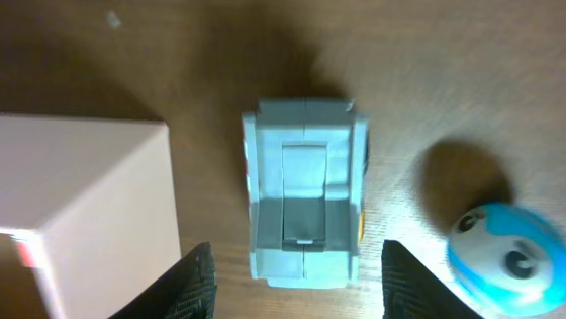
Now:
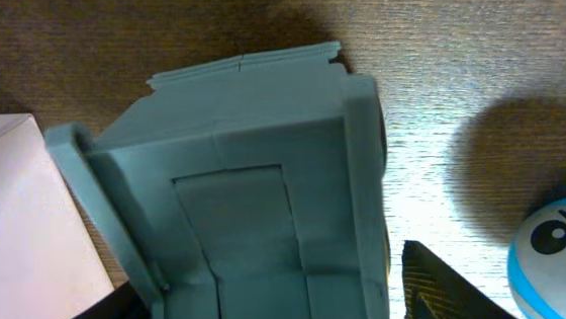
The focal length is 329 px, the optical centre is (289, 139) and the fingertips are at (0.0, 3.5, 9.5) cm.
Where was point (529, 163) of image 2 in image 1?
[459, 183]
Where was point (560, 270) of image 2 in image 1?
[467, 241]
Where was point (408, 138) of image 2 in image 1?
[386, 160]
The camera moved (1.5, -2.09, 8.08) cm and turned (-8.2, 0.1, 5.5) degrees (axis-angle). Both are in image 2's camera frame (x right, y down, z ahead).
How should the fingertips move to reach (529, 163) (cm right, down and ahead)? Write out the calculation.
In image 1: (459, 183)
Lens distortion: small
Without the rotation = (459, 183) rotated by (8.2, -0.1, -5.5) degrees = (459, 119)
Shift in x = 459 - 529 = -70 px
Pixels from centre = 459 - 289 = 170 px
Depth = (focal length * move right - pixels from centre * move ahead) / shift = (329 * 1.5 - 170 * 8.08) / (-70) = (493.5 - 1373.6) / (-70) = -880.1 / (-70) = 12.6 cm
Right of the camera = (x - centre x) * depth / focal length = (529 - 289) * 12.6 / 329 = 9.2 cm
Down from the camera = (y - centre y) * depth / focal length = (163 - 139) * 12.6 / 329 = 0.9 cm
From the fingertips = (right, down, depth) - fingertips = (9.2, 0.9, 12.6) - (0.0, 3.5, 9.5) = (9.2, -2.6, 3.1) cm
Is that point where the fingertips would close? no
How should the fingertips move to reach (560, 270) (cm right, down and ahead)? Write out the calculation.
In image 1: (467, 241)
Lens distortion: small
Without the rotation = (467, 241) rotated by (8.2, -0.1, -5.5) degrees = (468, 175)
Shift in y = 175 - 270 = -95 px
Pixels from centre = 175 - 139 = 36 px
Depth = (focal length * move down - pixels from centre * move ahead) / shift = (329 * (-2.09) - 36 * 8.08) / (-95) = (-687.61 - 290.88) / (-95) = -978.49 / (-95) = 10.3 cm
Right of the camera: about 8.6 cm
Down from the camera: about 4.2 cm
From the fingertips = (right, down, depth) - fingertips = (8.6, 4.2, 10.3) - (0.0, 3.5, 9.5) = (8.6, 0.7, 0.8) cm
Is that point where the fingertips would close? no
